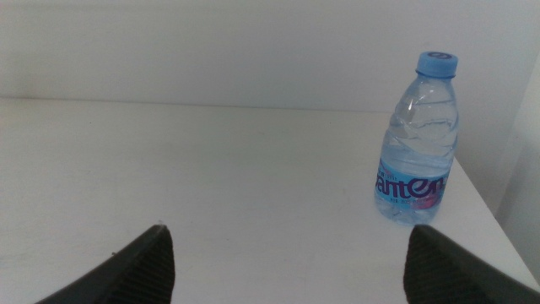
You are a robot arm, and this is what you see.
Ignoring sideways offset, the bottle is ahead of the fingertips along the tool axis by 23.1 centimetres.
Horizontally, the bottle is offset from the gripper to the right.
